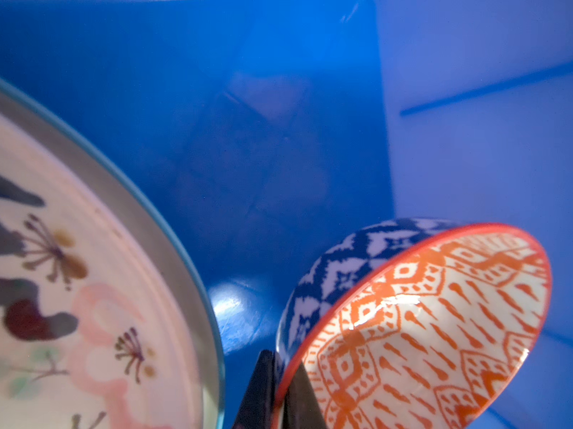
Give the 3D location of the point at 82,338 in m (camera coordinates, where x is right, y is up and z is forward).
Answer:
(-0.061, -0.035, 0.069)

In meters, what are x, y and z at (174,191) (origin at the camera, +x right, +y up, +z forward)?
(-0.049, 0.009, 0.105)

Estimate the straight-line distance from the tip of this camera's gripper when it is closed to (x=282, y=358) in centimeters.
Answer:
2.5

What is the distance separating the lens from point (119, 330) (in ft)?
0.23

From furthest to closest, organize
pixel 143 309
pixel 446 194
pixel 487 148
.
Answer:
pixel 446 194, pixel 487 148, pixel 143 309

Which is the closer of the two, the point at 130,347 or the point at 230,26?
the point at 130,347

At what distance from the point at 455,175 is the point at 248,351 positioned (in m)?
0.14

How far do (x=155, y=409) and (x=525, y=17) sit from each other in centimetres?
17.4

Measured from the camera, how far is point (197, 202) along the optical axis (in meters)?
0.11

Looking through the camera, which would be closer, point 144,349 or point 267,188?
point 144,349

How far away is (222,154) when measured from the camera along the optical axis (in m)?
0.11

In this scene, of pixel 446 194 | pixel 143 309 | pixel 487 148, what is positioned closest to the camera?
pixel 143 309

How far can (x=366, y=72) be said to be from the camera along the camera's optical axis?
0.442 ft

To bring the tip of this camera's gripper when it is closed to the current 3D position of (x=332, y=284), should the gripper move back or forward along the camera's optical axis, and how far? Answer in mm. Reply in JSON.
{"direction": "back", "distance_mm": 21}

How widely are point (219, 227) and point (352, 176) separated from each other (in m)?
0.08

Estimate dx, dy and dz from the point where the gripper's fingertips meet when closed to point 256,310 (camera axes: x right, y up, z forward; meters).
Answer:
(-0.013, 0.006, 0.037)

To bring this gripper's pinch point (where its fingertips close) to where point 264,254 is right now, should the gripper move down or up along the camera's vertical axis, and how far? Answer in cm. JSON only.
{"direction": "up", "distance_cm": 3.5}

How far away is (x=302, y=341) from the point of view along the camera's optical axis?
0.07 meters

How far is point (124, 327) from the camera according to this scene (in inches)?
2.73

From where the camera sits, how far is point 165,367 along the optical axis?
7.2 cm

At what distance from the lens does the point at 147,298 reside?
0.215ft

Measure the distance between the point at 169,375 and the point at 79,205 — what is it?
0.05 m

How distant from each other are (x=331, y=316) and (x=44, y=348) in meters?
0.08

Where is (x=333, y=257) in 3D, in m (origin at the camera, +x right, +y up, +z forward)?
(0.016, -0.014, 0.081)

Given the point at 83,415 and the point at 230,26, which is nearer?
the point at 83,415

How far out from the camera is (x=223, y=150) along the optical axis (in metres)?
0.11

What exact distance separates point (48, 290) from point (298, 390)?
2.92 inches
